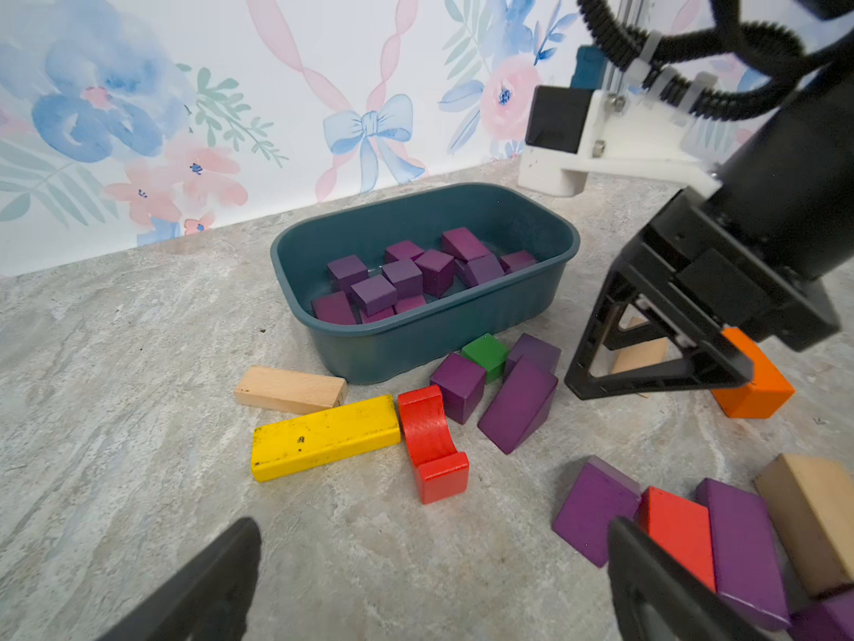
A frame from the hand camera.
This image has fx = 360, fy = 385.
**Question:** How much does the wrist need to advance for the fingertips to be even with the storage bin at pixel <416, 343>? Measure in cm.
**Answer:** 16.2 centimetres along the approach axis.

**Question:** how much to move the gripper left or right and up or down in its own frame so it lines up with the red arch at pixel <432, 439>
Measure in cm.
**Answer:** Aligning the claw with the red arch at pixel <432, 439> in the gripper's frame takes 0.2 centimetres to the left and 7.3 centimetres down.

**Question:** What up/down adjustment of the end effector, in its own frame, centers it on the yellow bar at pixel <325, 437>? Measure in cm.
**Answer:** In the gripper's own frame, the vertical correction needed to align with the yellow bar at pixel <325, 437> is 7.1 centimetres down.

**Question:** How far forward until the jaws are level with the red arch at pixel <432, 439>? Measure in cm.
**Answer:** I'd say 10.8 centimetres.

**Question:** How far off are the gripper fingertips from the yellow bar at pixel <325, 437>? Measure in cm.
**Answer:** About 14.7 centimetres.

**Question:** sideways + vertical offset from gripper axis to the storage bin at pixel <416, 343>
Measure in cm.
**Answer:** Move the gripper 1.3 centimetres to the left and 3.9 centimetres down.

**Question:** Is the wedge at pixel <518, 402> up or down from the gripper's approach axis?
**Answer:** To aim directly at the wedge at pixel <518, 402>, the end effector must shift, in its own frame, down.

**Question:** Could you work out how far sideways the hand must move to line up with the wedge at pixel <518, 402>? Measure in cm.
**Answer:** Approximately 5.4 centimetres to the right.

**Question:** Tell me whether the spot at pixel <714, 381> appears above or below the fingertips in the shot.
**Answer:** The spot at pixel <714, 381> appears above the fingertips in the shot.

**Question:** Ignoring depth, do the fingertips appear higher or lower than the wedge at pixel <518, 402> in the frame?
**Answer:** The fingertips are lower in the frame.

